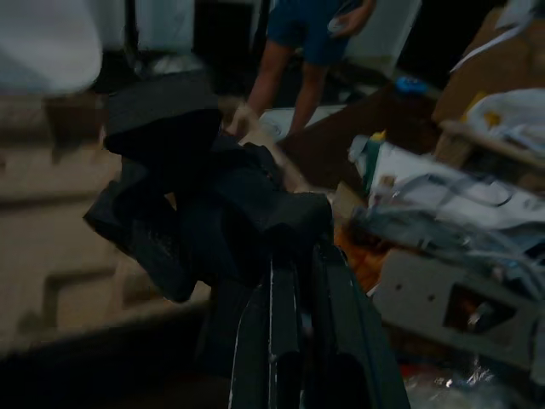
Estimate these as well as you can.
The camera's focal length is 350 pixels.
1. How much distance separates the camera from the surface at <348, 324> (centimetres)? Just the number.
7
2. Looking at this photo, is the surface at <541, 181> or the surface at <340, 319> farther from where the picture was taken?
surface at <541, 181>
3. Which of the two, the surface at <285, 353> or the surface at <64, 311>, is further from the camera?
surface at <64, 311>
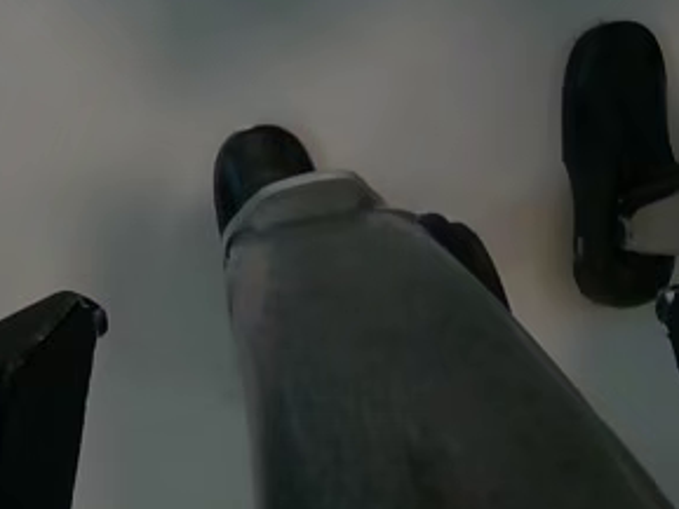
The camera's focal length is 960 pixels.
4. How much distance separates the camera from the surface at <172, 104> (centimetres)? Just the number.
58
5. Looking at this photo, is the surface at <29, 390> or the surface at <642, 144> farther from where the picture was taken?
surface at <642, 144>
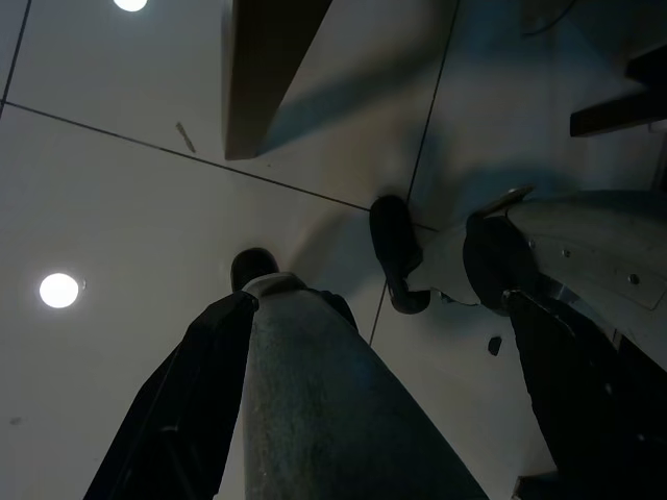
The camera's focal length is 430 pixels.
6. How much distance separates the camera from the surface at <15, 427> (centimetres)? Just the number.
57
7. Looking at this photo, is the surface at <416, 329> or the surface at <76, 306> farther from where the picture was taken?
surface at <416, 329>
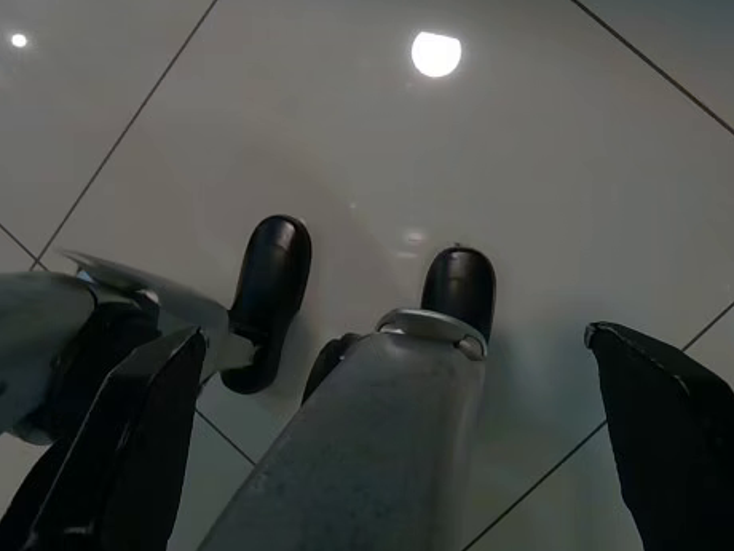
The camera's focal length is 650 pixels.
8. How much distance separates the camera from the surface at <655, 278> (centimetres)? Just the number.
57
9. Looking at this photo, is the surface at <669, 211> or the surface at <319, 518> farther from where the picture was taken?
surface at <669, 211>
